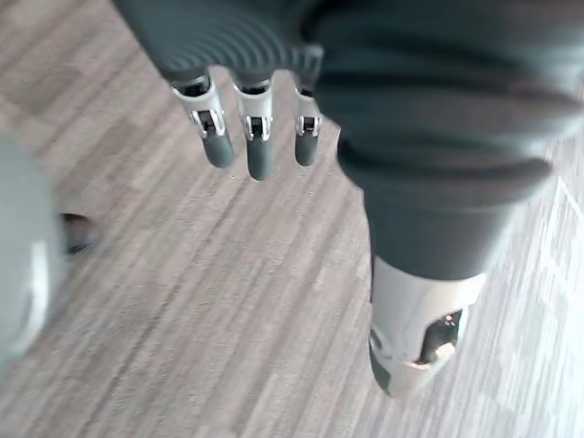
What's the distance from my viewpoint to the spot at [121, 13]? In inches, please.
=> 2.7 in
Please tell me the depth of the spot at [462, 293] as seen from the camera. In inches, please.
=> 2.8 in
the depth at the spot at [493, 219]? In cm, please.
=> 5.7 cm
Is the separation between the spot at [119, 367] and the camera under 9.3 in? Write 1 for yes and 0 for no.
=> 0
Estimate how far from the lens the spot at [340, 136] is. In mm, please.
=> 62 mm
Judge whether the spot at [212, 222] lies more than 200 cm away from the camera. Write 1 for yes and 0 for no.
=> 0
